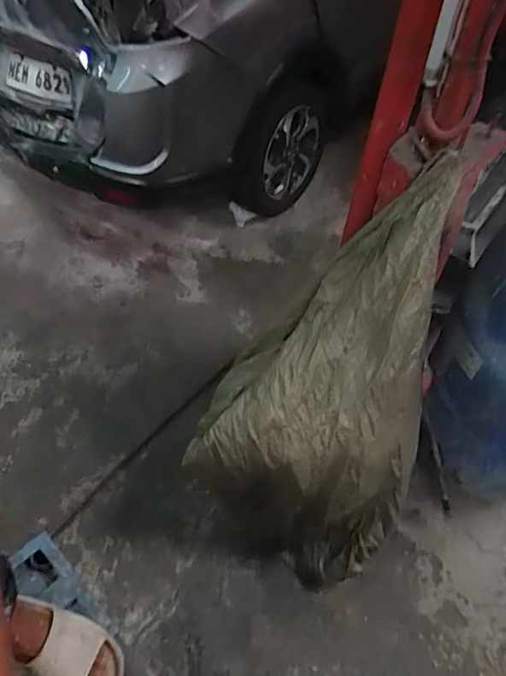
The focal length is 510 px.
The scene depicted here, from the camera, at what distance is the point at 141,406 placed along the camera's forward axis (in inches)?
71.42

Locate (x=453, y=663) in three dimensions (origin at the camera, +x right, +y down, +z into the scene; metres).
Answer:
(0.511, 0.829, 1.297)

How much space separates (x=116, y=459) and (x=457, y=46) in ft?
4.744

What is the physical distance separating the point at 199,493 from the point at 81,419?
0.495 meters

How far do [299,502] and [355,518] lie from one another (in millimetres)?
213

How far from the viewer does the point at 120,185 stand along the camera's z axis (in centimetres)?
187.7

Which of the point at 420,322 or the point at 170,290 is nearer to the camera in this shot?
the point at 420,322

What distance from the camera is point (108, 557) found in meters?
1.496

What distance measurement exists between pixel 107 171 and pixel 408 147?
118.9 centimetres

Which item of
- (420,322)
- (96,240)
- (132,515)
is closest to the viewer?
(420,322)

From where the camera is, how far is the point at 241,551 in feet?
4.865

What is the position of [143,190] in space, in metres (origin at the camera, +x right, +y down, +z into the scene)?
(-0.395, -0.530, 1.830)

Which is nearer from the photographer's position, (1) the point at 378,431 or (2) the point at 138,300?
(1) the point at 378,431

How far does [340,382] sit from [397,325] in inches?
6.71

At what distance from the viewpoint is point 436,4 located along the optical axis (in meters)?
0.970

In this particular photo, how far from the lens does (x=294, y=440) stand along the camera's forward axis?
3.824 ft

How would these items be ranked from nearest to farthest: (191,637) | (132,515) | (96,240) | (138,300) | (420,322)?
(420,322) < (191,637) < (132,515) < (138,300) < (96,240)

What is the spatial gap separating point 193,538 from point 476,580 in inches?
31.97

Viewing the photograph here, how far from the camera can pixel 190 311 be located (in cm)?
211.5

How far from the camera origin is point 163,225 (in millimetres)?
2348

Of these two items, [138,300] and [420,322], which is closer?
[420,322]

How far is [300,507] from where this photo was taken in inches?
49.04

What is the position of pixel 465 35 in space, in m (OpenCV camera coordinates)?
(0.373, -0.530, 0.893)
